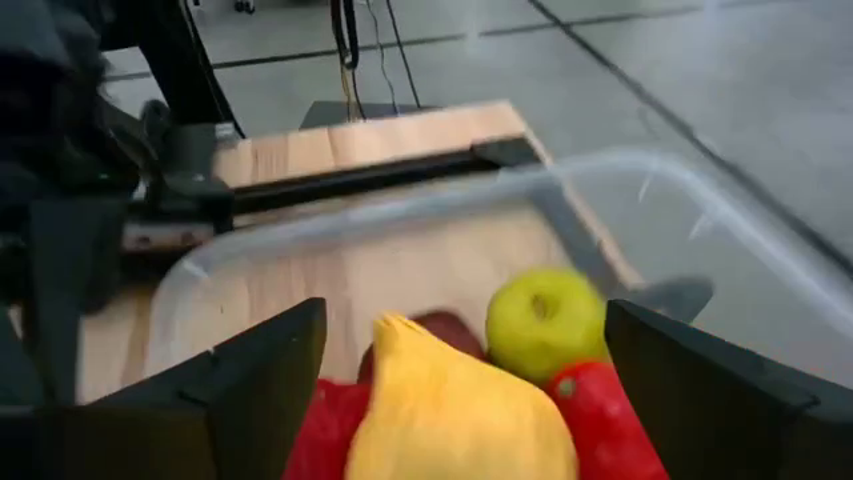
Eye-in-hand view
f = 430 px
Input: Sideways distance, fingertips to the yellow fruit located at (453, 408) (metres)?
Output: 0.002 left
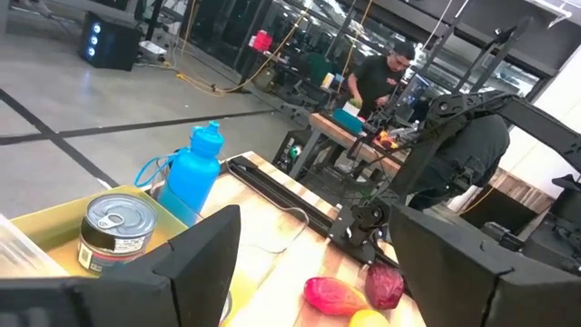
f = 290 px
Input: Sideways distance, fingertips to the tin can located at (113, 238) (metres)?
Output: 0.229 left
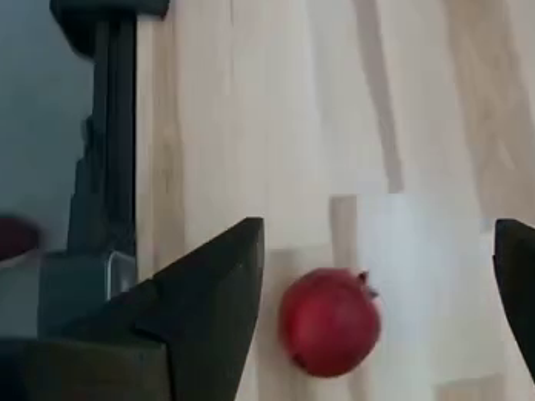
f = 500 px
Input: Sideways distance, fingertips to the pomegranate located at (332, 321) (metres)?
Output: 0.010 left
